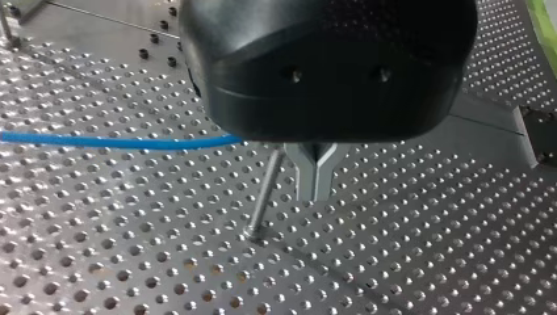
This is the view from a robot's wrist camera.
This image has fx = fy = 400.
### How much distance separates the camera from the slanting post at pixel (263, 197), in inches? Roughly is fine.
11 in

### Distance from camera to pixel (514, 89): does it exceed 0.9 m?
No

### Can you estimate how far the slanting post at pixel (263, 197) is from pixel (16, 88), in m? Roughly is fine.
0.26 m

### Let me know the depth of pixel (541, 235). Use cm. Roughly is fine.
38 cm

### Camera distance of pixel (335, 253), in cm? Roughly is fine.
32 cm

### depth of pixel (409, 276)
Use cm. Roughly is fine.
33 cm

